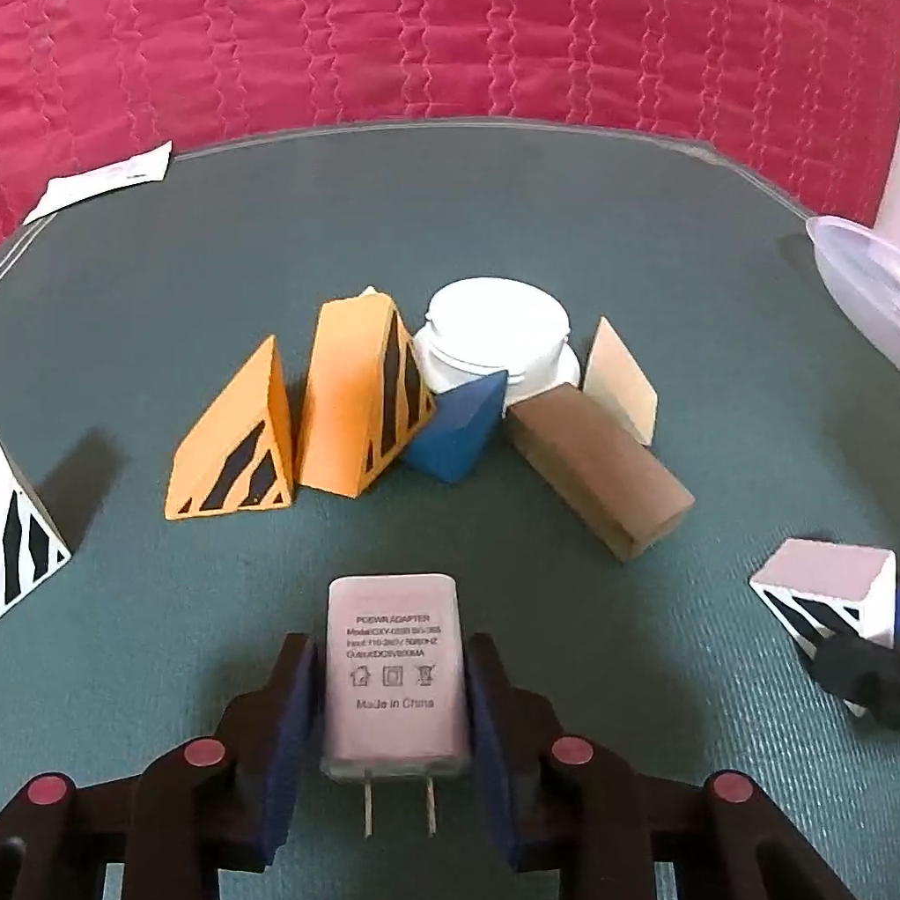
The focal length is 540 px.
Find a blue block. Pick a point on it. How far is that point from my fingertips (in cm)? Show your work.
Where the fingertips would meet: pixel (392, 648), depth ≈ 13.1 cm
Blue block: pixel (445, 450), depth ≈ 15.4 cm
Forward = object depth − fingertip depth = 15.4 − 13.1 = 2.3 cm
Right of the fingertips ≈ 1.5 cm
Down from the fingertips ≈ -5.1 cm
Total distance = √(forward² + right² + down²) = √(2.3² + 1.5² + (-5.1)²) = 5.8 cm
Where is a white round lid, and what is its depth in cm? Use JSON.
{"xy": [489, 323], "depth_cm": 17.6}
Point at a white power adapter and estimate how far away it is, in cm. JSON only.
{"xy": [396, 693], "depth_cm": 10.5}
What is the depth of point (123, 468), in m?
0.172
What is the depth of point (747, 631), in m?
0.127
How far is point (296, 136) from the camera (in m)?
0.433
